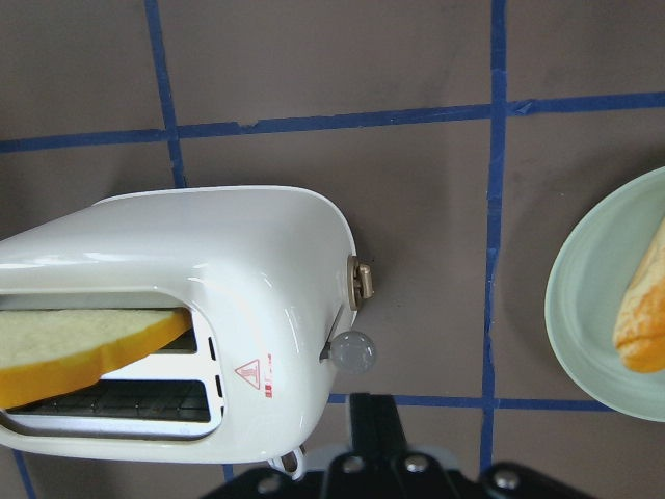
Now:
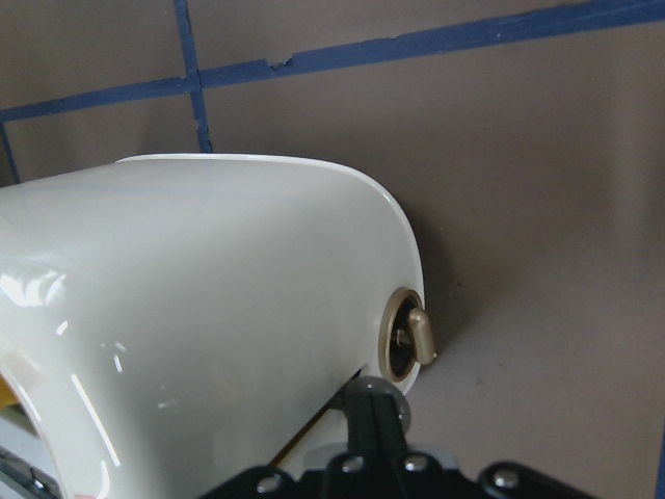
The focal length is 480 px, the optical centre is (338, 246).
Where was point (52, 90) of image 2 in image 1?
[6, 133]
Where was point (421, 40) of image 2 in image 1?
[348, 118]
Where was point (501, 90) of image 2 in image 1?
[394, 149]
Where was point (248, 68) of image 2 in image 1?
[223, 126]
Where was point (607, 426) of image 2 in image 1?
[457, 329]
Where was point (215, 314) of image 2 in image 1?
[298, 274]
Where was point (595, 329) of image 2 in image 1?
[448, 274]
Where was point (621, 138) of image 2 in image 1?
[454, 174]
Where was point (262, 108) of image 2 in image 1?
[233, 154]
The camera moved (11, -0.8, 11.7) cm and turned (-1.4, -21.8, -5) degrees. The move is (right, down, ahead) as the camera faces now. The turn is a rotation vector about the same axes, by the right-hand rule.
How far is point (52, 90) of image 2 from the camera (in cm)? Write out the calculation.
In image 1: (6, 133)
Lens distortion: small
Without the rotation = (6, 133) rotated by (1.4, 21.8, 5) degrees = (236, 122)
Parallax in x = 236 − 52 = 184 px
Pixels from centre = 236 − 338 = -102 px
Depth = (focal length × move right − pixels from centre × move ahead) / parallax = (480 × 11 − (-102) × 11.7) / 184 = (5280 − (-1193.4)) / 184 = 6473.4 / 184 = 35.2 cm
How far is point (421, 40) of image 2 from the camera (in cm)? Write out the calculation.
In image 1: (348, 118)
Lens distortion: small
Without the rotation = (348, 118) rotated by (1.4, 21.8, 5) degrees = (556, 103)
Parallax in x = 556 − 421 = 135 px
Pixels from centre = 556 − 338 = 218 px
Depth = (focal length × move right − pixels from centre × move ahead) / parallax = (480 × 11 − 218 × 11.7) / 135 = (5280 − 2550.6) / 135 = 2729.4 / 135 = 20.2 cm
